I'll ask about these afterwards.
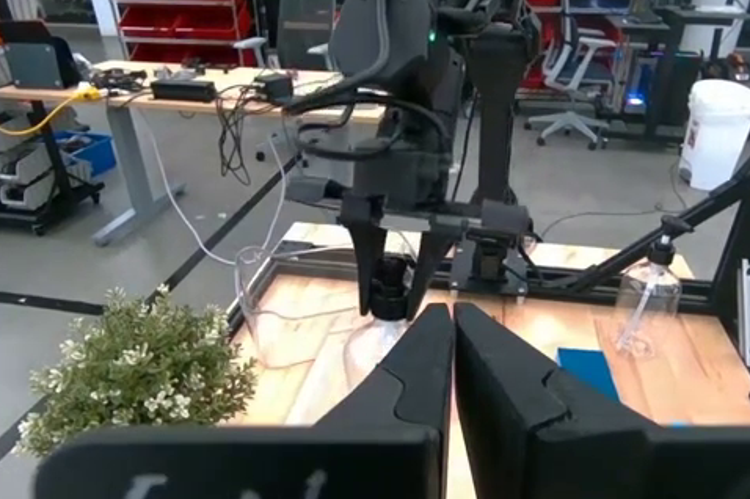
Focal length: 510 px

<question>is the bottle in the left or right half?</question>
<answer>right</answer>
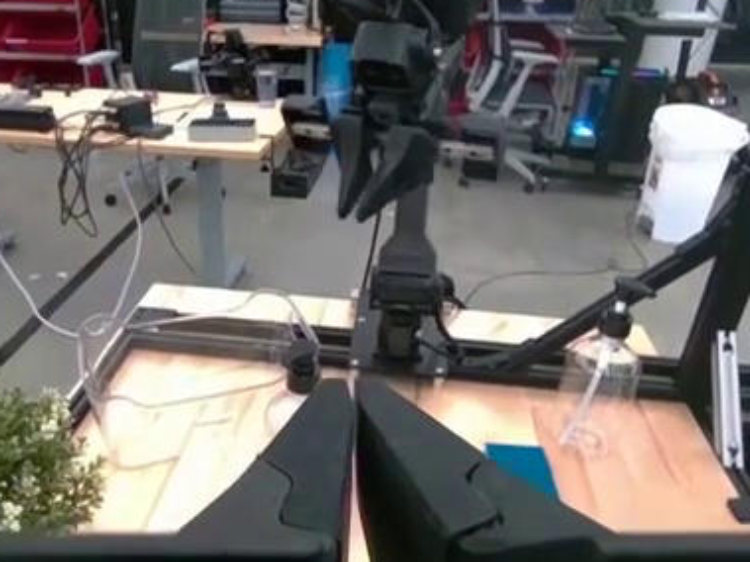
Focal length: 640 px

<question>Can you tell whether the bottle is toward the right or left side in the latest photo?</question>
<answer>right</answer>
